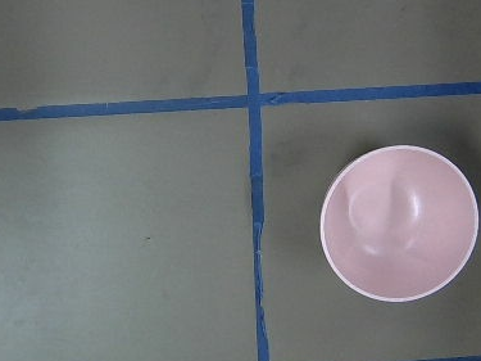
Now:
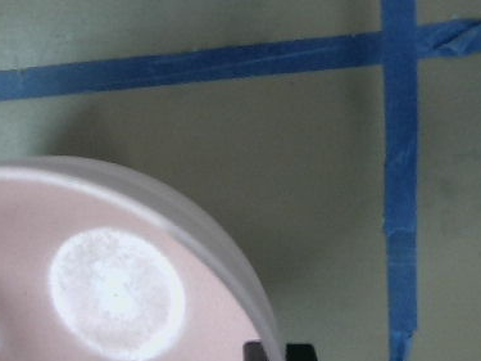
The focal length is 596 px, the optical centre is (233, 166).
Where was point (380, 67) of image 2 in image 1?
[246, 108]
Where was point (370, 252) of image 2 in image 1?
[244, 184]
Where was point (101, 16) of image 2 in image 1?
[143, 84]
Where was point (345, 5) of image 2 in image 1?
[234, 85]
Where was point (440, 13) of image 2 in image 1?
[267, 90]
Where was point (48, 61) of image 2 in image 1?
[119, 100]
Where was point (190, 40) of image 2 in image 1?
[176, 95]
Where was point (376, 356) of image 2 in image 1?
[247, 234]
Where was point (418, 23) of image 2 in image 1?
[260, 93]
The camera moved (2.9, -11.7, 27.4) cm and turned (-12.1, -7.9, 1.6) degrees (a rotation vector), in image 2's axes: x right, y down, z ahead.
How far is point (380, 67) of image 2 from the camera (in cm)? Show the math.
Same point in image 1: (246, 108)
Lens distortion: small
Corrected for the turn = (246, 108) rotated by (12.1, 7.9, -1.6) degrees = (328, -27)
Disparity in y = -27 - 67 = -94 px
Pixels from centre = -27 - 166 = -193 px
Depth = (focal length * move down - pixels from centre * move ahead) / disparity = (596 * (-11.7) - (-193) * 27.4) / (-94) = (-6973.2 - (-5288.2)) / (-94) = -1685 / (-94) = 17.9 cm
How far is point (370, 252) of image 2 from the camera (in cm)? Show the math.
Same point in image 1: (244, 184)
Lens distortion: small
Corrected for the turn = (244, 184) rotated by (12.1, 7.9, -1.6) degrees = (327, 55)
Disparity in y = 55 - 252 = -197 px
Pixels from centre = 55 - 166 = -111 px
Depth = (focal length * move down - pixels from centre * move ahead) / disparity = (596 * (-11.7) - (-111) * 27.4) / (-197) = (-6973.2 - (-3041.4)) / (-197) = -3931.8 / (-197) = 20.0 cm
